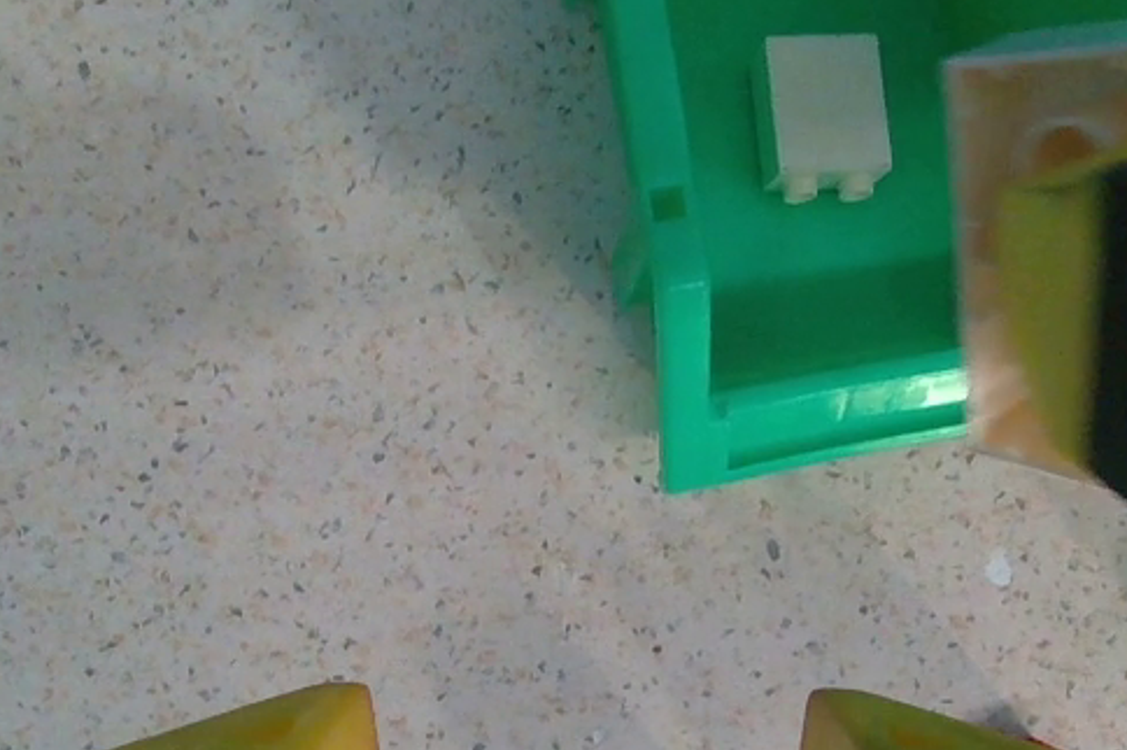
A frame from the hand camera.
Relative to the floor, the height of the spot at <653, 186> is 7.7 centimetres.
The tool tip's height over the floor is 15.0 centimetres.
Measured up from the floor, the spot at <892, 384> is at 4.6 centimetres.
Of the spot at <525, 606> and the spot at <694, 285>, the spot at <525, 606> is lower.
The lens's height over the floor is 24.6 centimetres.
